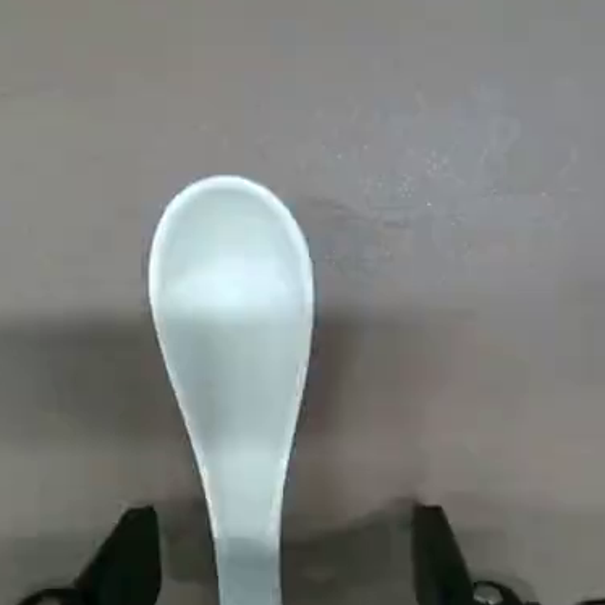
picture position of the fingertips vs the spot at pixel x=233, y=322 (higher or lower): Lower.
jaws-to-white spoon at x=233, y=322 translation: Left: 1.2 cm, up: 5.2 cm, back: 0.6 cm.
